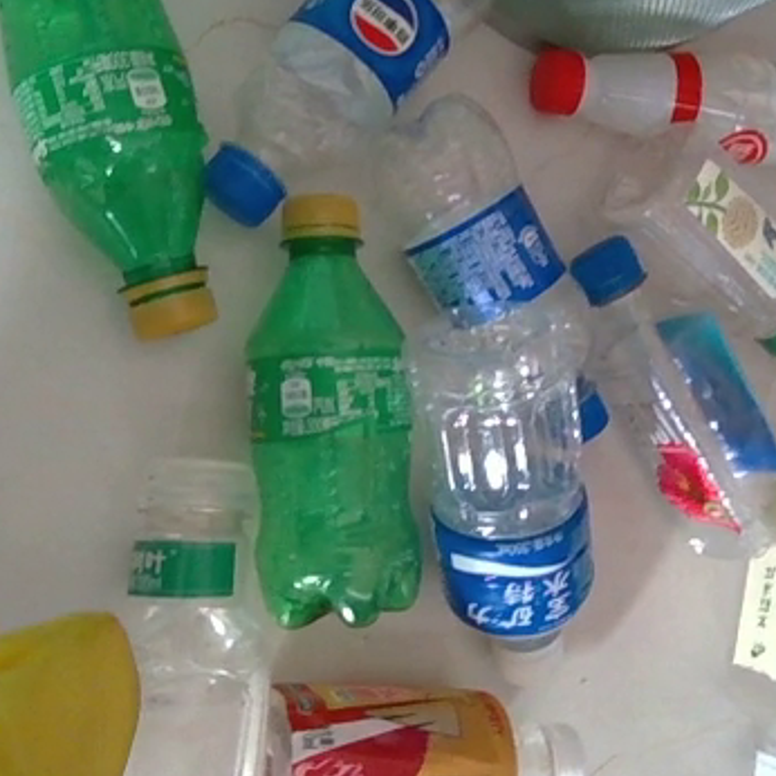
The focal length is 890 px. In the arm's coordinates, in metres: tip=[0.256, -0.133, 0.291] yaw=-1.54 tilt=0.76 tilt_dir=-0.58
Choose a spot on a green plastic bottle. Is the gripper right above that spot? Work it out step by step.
Green plastic bottle: at (99, 81)
Where the gripper would land: (171, 529)
Gap right in the picture ~ -0.033 m
Gap up in the picture ~ 0.146 m
Picture right, in the arm's axes = (cos(yaw), sin(yaw)) = (cos(-1.54), sin(-1.54)) = (0.031, -1.000)
Picture up, in the arm's axes = (-sin(yaw), cos(yaw)) = (1.000, 0.031)
Move = gap right * picture right + gap up * picture up = -0.033 * (0.031, -1.000) + 0.146 * (1.000, 0.031) = (0.145, 0.038) m
New position = tip + move = (0.256, -0.133) + (0.145, 0.038) = (0.401, -0.095) m
Length of the move = sqrt(0.145**2 + 0.038**2) = 0.150 m
Lined up (within 0.02 m)? 0.150 >= 0.02, so no
